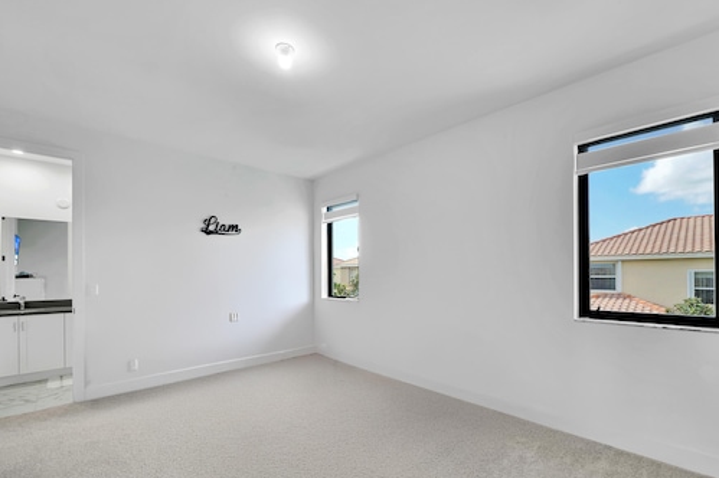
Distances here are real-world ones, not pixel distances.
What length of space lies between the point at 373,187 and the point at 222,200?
187cm

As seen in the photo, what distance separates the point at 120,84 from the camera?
122 inches

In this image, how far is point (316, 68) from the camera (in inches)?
109

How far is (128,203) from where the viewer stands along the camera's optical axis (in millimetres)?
4278

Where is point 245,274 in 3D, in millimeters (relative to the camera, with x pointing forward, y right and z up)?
(5058, -1442, -473)

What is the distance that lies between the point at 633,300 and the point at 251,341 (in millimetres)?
4255

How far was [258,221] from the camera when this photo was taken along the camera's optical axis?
522 cm

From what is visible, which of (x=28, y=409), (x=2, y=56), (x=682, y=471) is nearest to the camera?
(x=682, y=471)

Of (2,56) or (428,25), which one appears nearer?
(428,25)

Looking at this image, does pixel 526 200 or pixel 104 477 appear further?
pixel 526 200

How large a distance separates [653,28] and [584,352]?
213 cm

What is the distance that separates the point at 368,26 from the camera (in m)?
2.31

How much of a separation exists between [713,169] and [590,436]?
1.99 m

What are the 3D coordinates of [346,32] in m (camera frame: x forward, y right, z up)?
(2.36, -0.06, 1.21)

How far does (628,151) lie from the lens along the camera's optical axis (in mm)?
2534

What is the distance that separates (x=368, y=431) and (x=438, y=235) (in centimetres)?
197

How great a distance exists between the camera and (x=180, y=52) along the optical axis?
2.63 meters

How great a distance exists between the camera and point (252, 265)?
16.8 feet

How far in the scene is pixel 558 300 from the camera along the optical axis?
9.34 ft

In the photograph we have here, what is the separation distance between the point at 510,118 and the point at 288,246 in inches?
133

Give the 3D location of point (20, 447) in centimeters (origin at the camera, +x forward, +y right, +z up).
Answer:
(286, -241, -151)

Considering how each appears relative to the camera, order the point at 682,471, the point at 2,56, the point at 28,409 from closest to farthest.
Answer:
the point at 682,471 → the point at 2,56 → the point at 28,409
